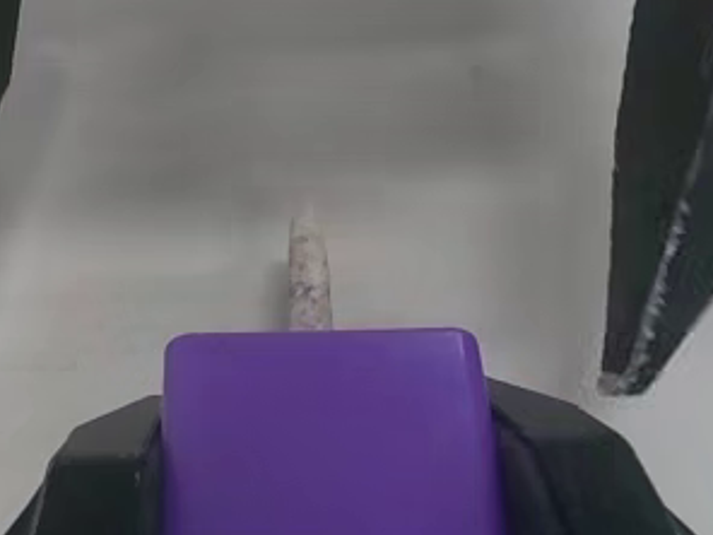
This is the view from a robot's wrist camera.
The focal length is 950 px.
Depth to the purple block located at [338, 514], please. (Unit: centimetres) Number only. 7.5
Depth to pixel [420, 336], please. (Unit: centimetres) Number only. 8.5
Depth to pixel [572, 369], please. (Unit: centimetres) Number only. 11.8
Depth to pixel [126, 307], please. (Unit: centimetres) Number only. 11.6
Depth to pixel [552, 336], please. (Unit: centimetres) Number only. 12.1
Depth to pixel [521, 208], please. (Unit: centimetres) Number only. 13.3
